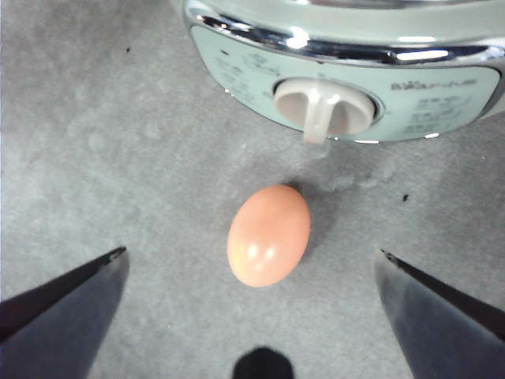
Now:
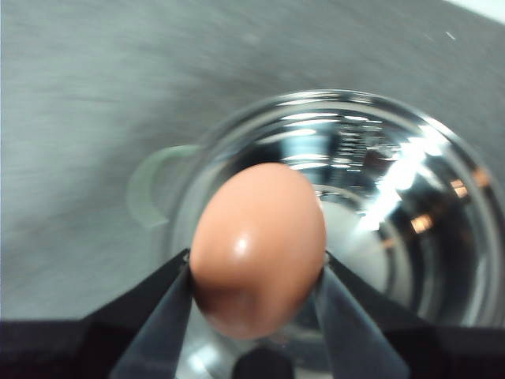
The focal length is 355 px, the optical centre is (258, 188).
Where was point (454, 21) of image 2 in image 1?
out of view
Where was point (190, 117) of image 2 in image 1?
out of view
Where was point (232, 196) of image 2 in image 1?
moved
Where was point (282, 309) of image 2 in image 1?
moved
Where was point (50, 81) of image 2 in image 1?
out of view
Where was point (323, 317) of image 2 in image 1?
on the gripper
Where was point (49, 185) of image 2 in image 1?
out of view
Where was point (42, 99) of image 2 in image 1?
out of view
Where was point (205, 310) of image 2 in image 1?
on the gripper
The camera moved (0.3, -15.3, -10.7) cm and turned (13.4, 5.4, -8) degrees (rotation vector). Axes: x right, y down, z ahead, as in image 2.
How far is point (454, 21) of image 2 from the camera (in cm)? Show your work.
In image 1: out of view, so can't triangulate
Estimated depth: about 45.9 cm
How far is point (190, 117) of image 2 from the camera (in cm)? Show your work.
In image 1: out of view, so can't triangulate
Estimated depth: about 44.4 cm
